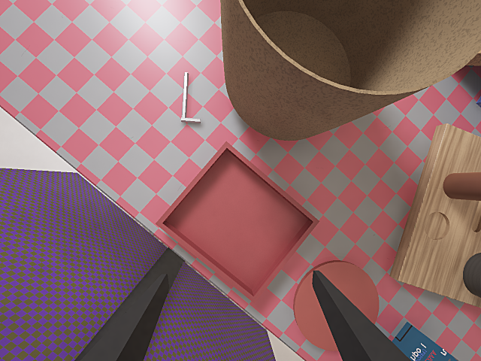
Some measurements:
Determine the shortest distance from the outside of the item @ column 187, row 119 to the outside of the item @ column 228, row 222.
about 0.03 metres
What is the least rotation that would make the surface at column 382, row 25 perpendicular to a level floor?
about 2°
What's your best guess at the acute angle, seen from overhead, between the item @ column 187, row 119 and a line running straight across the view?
about 87°
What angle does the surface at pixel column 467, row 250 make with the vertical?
about 90°
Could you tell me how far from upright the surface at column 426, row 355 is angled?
about 0°
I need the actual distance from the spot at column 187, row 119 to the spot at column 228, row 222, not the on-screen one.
about 0.10 metres
